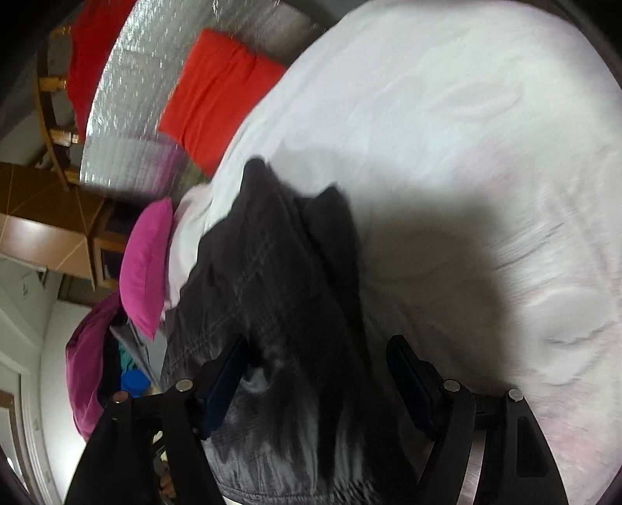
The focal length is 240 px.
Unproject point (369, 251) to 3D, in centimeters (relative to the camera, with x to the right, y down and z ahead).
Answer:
(3.2, -1.3, 13.6)

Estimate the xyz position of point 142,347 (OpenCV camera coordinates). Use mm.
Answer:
(-684, 290, 730)

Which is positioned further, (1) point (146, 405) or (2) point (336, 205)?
(2) point (336, 205)

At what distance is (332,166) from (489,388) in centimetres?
17.9

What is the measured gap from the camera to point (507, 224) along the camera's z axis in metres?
0.08

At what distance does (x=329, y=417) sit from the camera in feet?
0.28

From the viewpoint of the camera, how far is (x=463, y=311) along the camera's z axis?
0.09 metres

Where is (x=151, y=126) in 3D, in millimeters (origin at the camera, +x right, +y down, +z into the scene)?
(-615, -554, 608)

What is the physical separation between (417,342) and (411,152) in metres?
0.11

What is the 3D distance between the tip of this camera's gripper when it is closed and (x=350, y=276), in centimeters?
3.9

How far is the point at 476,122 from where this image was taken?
0.291 feet

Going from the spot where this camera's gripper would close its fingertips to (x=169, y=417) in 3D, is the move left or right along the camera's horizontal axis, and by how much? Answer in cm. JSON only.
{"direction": "left", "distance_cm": 4.8}

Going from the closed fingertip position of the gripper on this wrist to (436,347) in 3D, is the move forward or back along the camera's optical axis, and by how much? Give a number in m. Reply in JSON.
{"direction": "back", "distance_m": 0.033}

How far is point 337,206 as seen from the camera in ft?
0.48

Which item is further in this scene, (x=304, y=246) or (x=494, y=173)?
(x=304, y=246)

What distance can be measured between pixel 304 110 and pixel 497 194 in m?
0.24

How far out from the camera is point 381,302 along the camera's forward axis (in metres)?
0.12

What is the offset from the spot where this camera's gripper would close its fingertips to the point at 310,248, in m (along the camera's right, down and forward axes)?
(-0.004, -0.051, 0.006)

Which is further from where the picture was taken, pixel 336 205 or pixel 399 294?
pixel 336 205

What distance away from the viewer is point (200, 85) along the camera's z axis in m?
0.48

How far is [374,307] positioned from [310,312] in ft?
0.12

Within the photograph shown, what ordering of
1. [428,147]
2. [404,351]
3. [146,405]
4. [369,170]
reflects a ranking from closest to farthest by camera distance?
[146,405]
[404,351]
[428,147]
[369,170]

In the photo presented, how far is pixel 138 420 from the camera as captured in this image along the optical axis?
56mm

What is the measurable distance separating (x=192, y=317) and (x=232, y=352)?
0.10 meters

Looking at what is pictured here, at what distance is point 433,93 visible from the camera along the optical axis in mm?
110

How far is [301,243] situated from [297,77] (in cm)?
35.9

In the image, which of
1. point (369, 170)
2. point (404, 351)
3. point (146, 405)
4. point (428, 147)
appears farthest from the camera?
point (369, 170)
